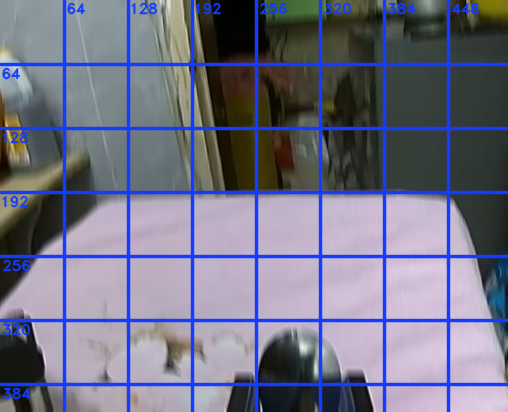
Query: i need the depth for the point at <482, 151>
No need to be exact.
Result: 112 centimetres.
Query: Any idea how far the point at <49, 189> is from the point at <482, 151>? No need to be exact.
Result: 104 centimetres.
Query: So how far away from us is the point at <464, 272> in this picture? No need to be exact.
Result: 38 centimetres.
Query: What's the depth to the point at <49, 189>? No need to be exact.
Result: 76 centimetres.
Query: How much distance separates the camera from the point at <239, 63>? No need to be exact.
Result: 172 centimetres.
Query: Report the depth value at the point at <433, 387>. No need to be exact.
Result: 27 centimetres.
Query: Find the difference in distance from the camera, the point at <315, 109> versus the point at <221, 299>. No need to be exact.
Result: 150 centimetres.
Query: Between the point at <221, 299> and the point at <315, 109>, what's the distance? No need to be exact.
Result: 160 centimetres.
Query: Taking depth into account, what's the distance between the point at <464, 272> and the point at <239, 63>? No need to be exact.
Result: 150 centimetres.
